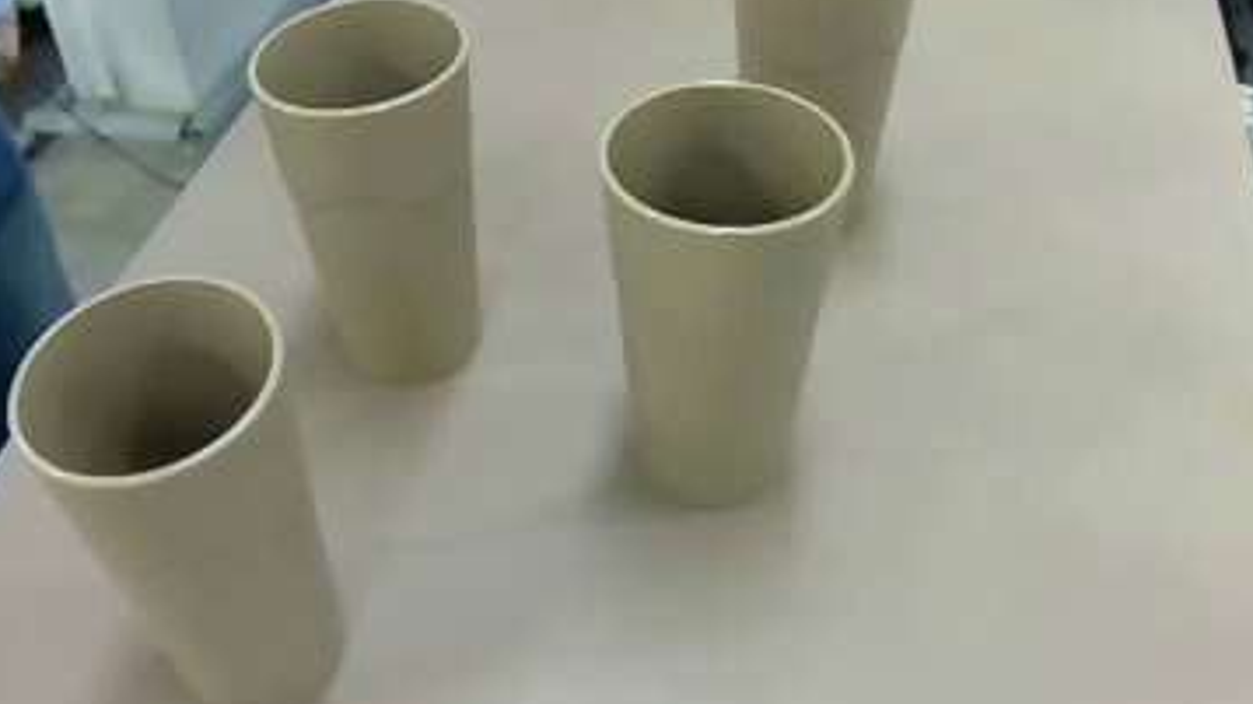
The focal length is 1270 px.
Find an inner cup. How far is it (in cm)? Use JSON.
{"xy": [145, 373], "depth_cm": 42.0}
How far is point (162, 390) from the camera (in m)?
0.43
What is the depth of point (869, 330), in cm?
58.8
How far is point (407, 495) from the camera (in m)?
0.55
